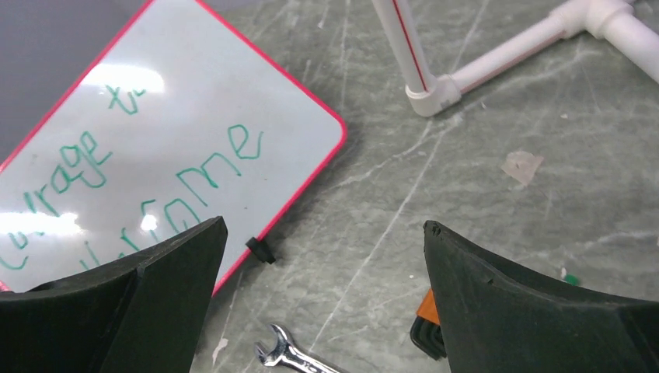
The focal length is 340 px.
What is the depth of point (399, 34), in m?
0.287
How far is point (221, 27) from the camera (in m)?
0.408
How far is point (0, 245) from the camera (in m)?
0.402
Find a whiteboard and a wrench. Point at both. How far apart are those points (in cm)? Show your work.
Whiteboard: pixel (186, 137), depth ≈ 40.4 cm
Wrench: pixel (287, 357), depth ≈ 35.3 cm
Offset across the image ≈ 27.0 cm
Depth offset = 40.4 - 35.3 = 5.1 cm
Total distance = √(offset across the image² + depth offset²) = √(27.0² + 5.1²) = 27.5 cm
